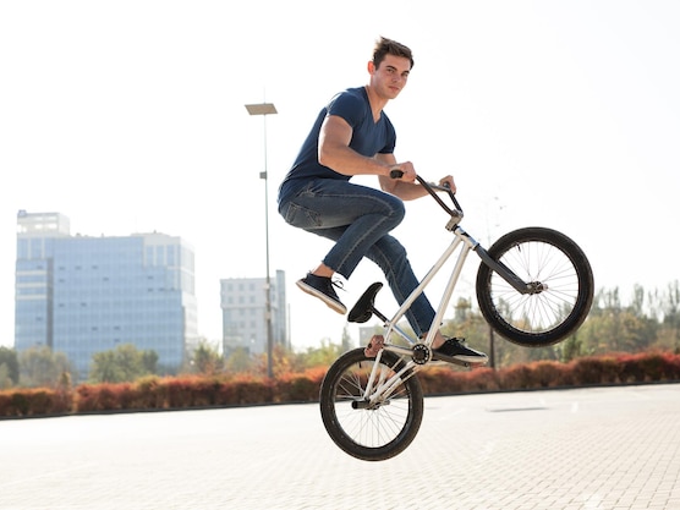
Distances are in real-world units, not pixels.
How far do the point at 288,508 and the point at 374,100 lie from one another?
1526 cm

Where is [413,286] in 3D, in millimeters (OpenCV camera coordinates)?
(443, 190, 5587)

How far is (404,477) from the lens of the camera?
85.4 feet

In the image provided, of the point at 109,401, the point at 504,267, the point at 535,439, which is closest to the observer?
the point at 504,267

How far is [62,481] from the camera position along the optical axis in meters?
22.7

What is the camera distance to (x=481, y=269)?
217 inches

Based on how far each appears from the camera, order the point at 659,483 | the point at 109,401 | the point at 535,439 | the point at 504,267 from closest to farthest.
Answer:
1. the point at 504,267
2. the point at 659,483
3. the point at 535,439
4. the point at 109,401

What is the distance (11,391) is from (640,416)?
28.9 m

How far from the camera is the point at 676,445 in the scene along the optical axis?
2559 cm

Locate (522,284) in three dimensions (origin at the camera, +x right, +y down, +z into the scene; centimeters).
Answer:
(105, 17, 538)

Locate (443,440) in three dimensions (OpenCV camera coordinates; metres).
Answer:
(3.35, 6.03, 30.31)

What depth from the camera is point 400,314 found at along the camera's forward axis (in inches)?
214

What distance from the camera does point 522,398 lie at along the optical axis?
42686 millimetres

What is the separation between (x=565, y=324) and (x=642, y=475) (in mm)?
17644

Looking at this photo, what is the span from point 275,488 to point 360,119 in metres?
18.0

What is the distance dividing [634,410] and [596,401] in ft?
18.1

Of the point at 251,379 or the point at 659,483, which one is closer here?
the point at 659,483

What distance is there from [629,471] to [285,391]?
24242 mm

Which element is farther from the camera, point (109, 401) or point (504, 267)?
point (109, 401)

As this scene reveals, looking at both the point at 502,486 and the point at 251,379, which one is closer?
the point at 502,486

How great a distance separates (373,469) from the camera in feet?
101

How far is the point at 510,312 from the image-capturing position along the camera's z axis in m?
5.60

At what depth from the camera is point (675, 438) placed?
86.4 ft
